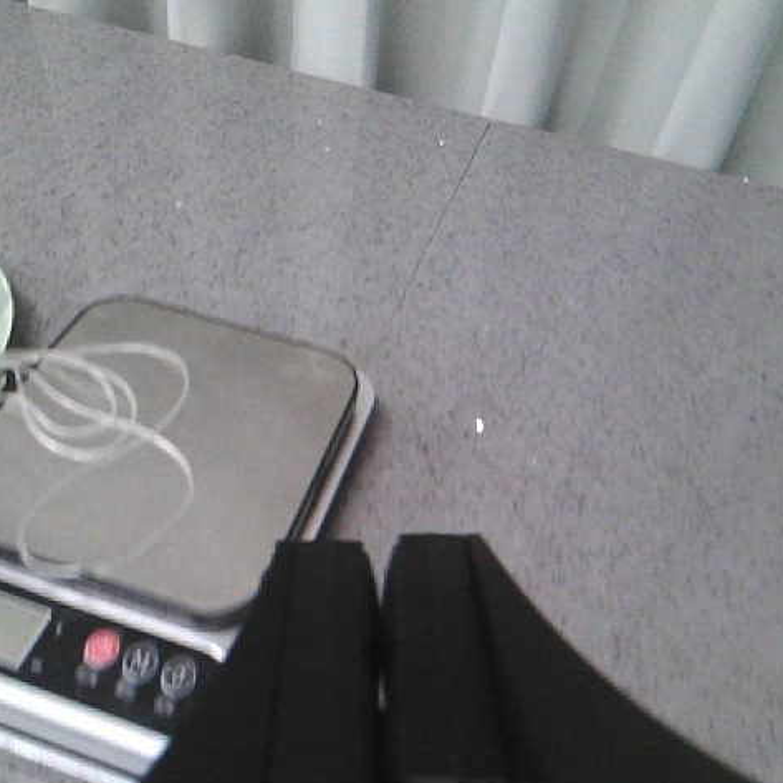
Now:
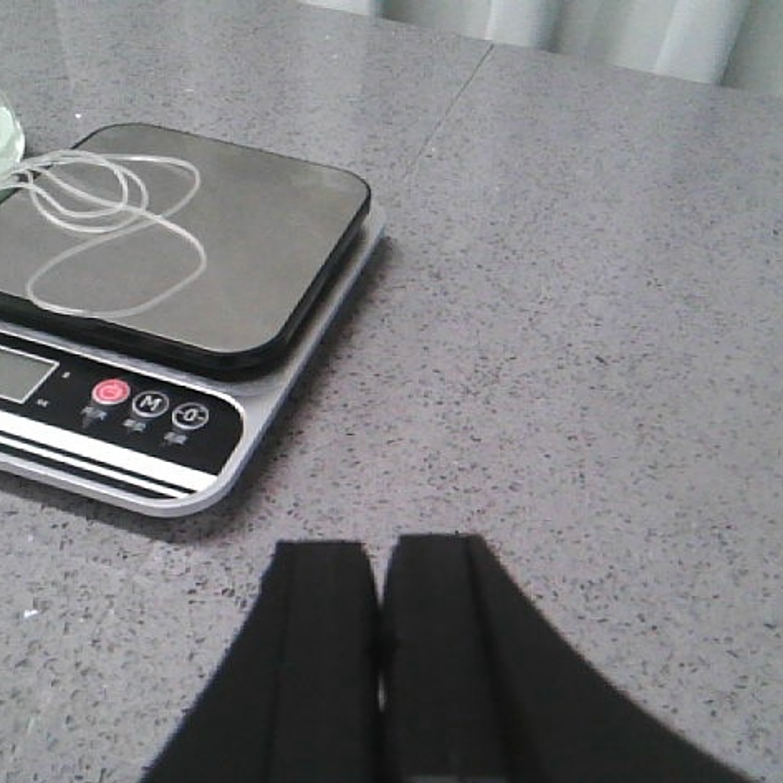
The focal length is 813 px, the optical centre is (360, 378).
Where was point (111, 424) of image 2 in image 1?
[103, 690]
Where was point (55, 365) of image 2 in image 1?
[48, 615]
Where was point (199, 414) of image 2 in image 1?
[187, 674]
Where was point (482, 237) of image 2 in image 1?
[470, 394]
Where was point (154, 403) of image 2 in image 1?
[144, 659]
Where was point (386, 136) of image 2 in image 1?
[378, 259]
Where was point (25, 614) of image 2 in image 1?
out of view
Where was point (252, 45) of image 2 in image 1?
[244, 137]
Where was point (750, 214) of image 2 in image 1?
[739, 353]
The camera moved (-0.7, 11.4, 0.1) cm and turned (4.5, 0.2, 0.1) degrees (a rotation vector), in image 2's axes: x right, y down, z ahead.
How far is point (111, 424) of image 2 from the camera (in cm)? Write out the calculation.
Same point in image 1: (103, 690)
Lens distortion: small
Corrected for the turn = (103, 690) rotated by (-4.5, -0.2, -0.1) degrees = (92, 767)
Disparity in y = 767 - 424 = 343 px
Pixels from centre = 767 - 378 = 389 px
Depth = (focal length · move down - pixels from centre · move ahead) / disparity = (813 · 11.4 - 389 · 0.1) / 343 = (9268.2 - 38.9) / 343 = 9229.3 / 343 = 26.9 cm
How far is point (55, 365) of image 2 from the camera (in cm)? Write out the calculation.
Same point in image 1: (48, 615)
Lens distortion: small
Corrected for the turn = (48, 615) rotated by (-4.5, -0.2, -0.1) degrees = (37, 687)
Disparity in y = 687 - 365 = 322 px
Pixels from centre = 687 - 378 = 309 px
Depth = (focal length · move down - pixels from centre · move ahead) / disparity = (813 · 11.4 - 309 · 0.1) / 322 = (9268.2 - 30.9) / 322 = 9237.3 / 322 = 28.7 cm
